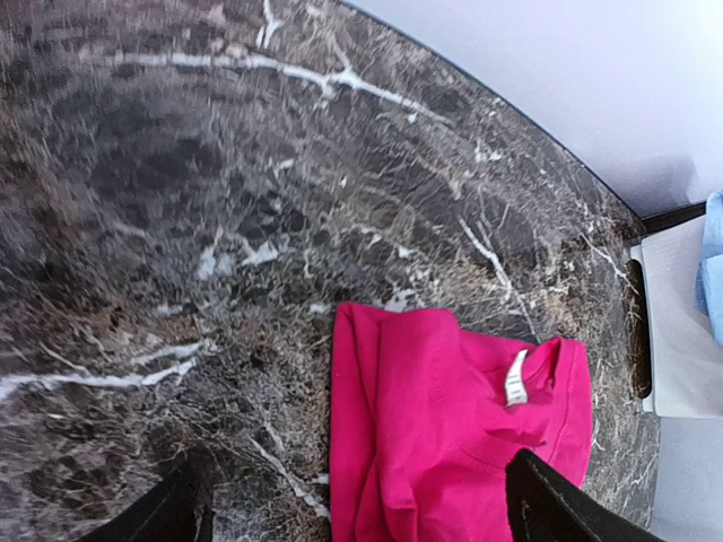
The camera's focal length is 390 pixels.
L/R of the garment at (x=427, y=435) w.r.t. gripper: right
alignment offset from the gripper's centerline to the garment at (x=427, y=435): 1.4 inches to the right / 2.4 inches down
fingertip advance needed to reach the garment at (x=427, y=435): 2.7 inches
